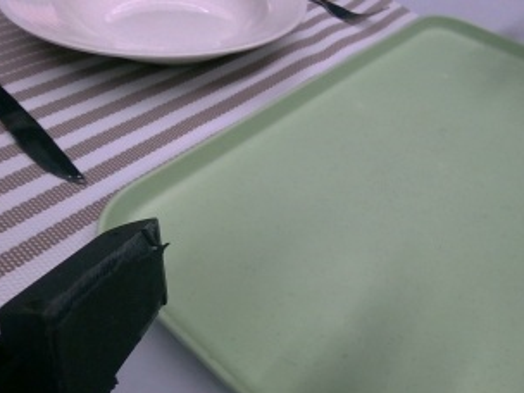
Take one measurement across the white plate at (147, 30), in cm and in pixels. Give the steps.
Real size ≈ 15.6 cm
Edges: (28, 31), (288, 31)
Apparent size = 288 - 28 = 260 px
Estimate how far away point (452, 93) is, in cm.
29.4
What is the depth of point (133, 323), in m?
0.07
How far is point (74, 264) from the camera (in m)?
0.07
